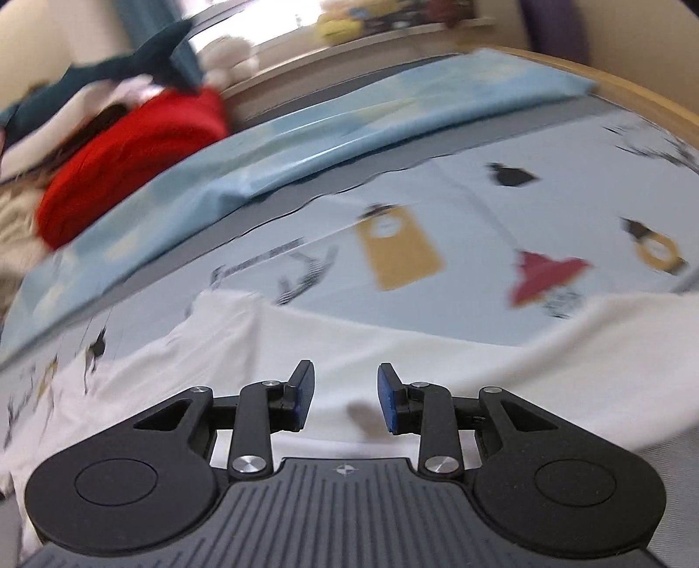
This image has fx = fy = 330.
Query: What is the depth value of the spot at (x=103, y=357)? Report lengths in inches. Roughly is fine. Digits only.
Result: 14
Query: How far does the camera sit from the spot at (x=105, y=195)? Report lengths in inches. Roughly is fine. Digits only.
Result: 23
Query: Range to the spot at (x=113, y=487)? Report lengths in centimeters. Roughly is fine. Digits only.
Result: 4
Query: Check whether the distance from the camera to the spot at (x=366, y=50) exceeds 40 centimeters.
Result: yep
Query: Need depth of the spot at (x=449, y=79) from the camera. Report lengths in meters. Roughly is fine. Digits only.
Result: 0.56
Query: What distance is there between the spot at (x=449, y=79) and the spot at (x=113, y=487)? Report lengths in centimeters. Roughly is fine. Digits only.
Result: 76
